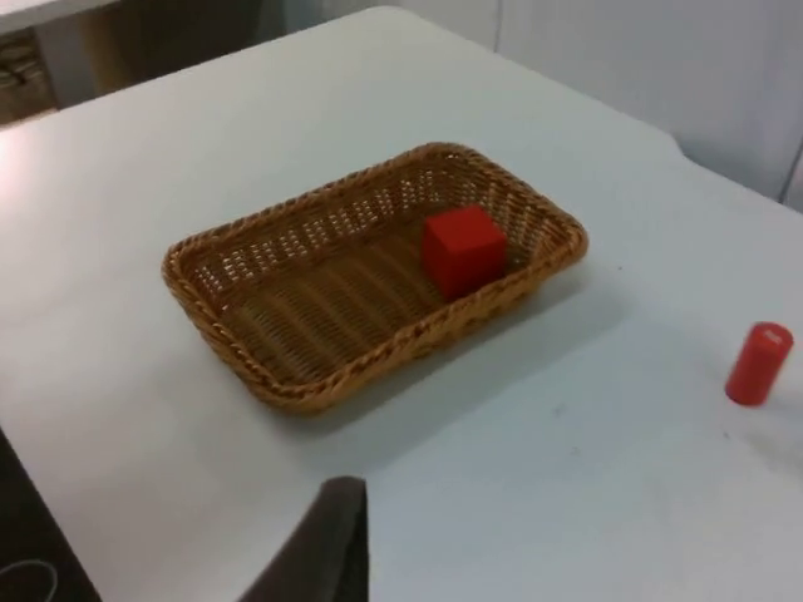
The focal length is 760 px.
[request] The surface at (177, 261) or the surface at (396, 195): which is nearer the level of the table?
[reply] the surface at (396, 195)
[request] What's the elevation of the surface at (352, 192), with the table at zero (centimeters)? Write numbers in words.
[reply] six centimetres
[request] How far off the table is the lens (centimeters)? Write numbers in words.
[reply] forty-two centimetres
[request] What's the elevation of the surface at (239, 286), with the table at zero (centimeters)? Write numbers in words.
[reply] two centimetres
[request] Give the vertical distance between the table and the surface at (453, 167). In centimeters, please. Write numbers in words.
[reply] five centimetres
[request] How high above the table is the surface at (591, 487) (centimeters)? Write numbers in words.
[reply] zero centimetres
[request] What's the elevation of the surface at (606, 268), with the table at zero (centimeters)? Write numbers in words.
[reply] zero centimetres
